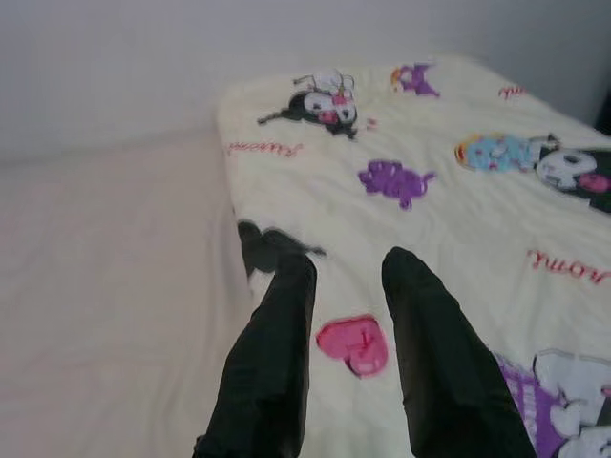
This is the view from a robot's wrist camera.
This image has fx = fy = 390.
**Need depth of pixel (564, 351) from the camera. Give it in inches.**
14.5 in

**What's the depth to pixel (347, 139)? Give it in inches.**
28.5 in

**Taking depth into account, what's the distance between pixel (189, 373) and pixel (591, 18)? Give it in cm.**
119.6 cm

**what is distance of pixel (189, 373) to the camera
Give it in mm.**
446 mm

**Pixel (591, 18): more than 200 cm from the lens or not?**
No

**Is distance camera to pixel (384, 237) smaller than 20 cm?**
No

